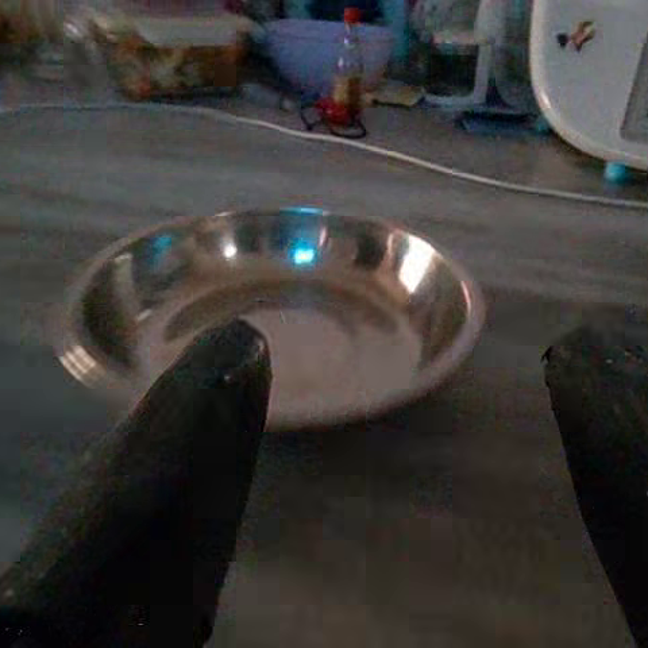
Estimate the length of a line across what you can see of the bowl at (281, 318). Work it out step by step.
True size ≈ 13.2 cm
Opposite edges: (61, 318), (483, 318)
Size in pixels = 483 - 61 = 422 px
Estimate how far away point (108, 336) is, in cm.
17.9
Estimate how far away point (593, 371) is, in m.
0.082
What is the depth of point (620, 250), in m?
0.305
